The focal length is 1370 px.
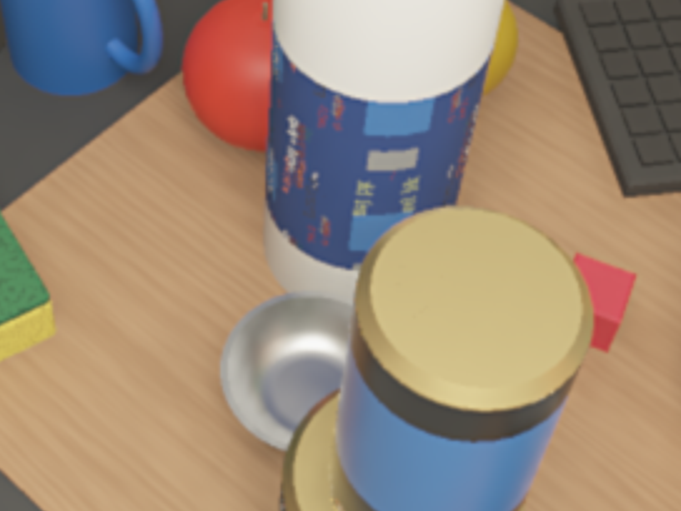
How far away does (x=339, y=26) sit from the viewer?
0.488 meters

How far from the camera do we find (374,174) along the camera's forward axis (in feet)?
1.809

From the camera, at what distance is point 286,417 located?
1.991ft

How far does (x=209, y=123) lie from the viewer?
0.661 m

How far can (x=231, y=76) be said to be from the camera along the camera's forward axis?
639 mm

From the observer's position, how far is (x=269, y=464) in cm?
59.8

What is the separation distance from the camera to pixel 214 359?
2.050 feet

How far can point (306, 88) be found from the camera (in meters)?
0.526
